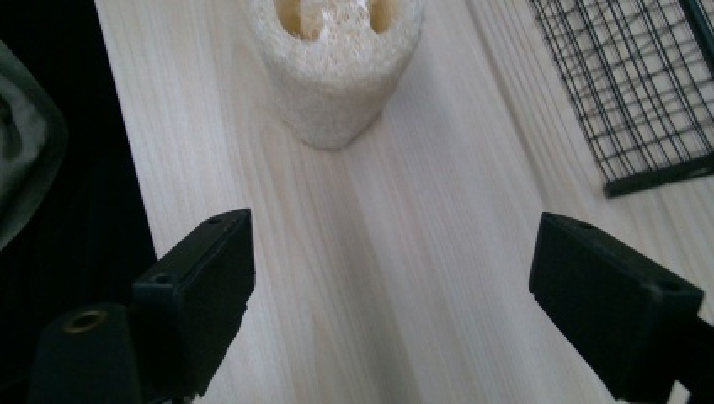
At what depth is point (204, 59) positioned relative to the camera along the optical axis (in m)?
0.202

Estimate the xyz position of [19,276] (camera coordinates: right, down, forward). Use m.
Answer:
(-0.249, 0.056, 0.269)

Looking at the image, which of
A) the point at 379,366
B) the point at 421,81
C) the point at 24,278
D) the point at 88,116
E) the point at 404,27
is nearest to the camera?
the point at 404,27

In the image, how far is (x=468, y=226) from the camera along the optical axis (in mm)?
197

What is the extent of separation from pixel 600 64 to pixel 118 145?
13.97 inches

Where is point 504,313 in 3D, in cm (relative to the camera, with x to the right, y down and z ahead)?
(7.8, 5.9, 19.1)

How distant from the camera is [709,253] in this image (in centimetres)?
20.3

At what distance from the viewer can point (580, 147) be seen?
8.19 inches

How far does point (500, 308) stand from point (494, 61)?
140 millimetres

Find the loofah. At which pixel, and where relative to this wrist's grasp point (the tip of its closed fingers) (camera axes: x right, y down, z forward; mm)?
(337,64), offset (-15, -54, 15)

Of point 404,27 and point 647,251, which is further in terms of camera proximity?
point 647,251

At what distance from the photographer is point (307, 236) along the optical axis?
0.191 metres

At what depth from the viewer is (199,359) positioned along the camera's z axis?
0.069 meters

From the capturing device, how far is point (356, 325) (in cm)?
18.6

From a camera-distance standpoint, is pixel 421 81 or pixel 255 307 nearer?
pixel 255 307

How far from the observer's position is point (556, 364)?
189mm

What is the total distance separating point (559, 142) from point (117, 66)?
0.821ft

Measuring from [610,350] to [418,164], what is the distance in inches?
5.50
